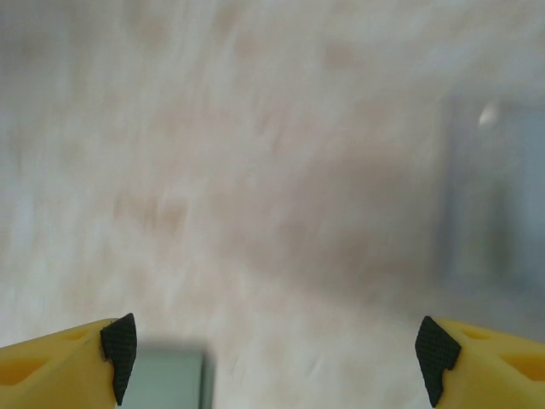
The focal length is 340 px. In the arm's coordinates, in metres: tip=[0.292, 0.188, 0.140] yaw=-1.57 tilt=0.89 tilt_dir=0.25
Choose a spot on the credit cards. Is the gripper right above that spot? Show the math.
Credit cards: at (487, 204)
Spot straight below the gripper: (333, 342)
Gap right in the picture ≈ 0.102 m
Gap up in the picture ≈ 0.079 m
Picture right, in the arm's axes = (cos(yaw), sin(yaw)) = (cos(-1.57), sin(-1.57)) = (0.001, -1.000)
Picture up, in the arm's axes = (-sin(yaw), cos(yaw)) = (1.000, 0.001)
Move = gap right * picture right + gap up * picture up = 0.102 * (0.001, -1.000) + 0.079 * (1.000, 0.001) = (0.079, -0.102) m
New position = tip + move = (0.292, 0.188) + (0.079, -0.102) = (0.371, 0.086) m
Distance to move = sqrt(0.079^2 + (-0.102)^2) = 0.129 m
Lined up (within 0.02 m)? 0.129 >= 0.02, so no
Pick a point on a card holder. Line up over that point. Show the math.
Card holder: at (170, 380)
Spot straight below the gripper: (333, 342)
Gap right in the picture ≈ -0.109 m
Gap up in the picture ≈ -0.023 m
Picture right, in the arm's axes = (cos(yaw), sin(yaw)) = (cos(-1.57), sin(-1.57)) = (0.001, -1.000)
Picture up, in the arm's axes = (-sin(yaw), cos(yaw)) = (1.000, 0.001)
Move = gap right * picture right + gap up * picture up = -0.109 * (0.001, -1.000) + (-0.023) * (1.000, 0.001) = (-0.023, 0.109) m
New position = tip + move = (0.292, 0.188) + (-0.023, 0.109) = (0.269, 0.297) m
Distance to move = sqrt((-0.023)^2 + 0.109^2) = 0.111 m
Lined up before moving (within 0.02 m)? 0.111 >= 0.02, so no
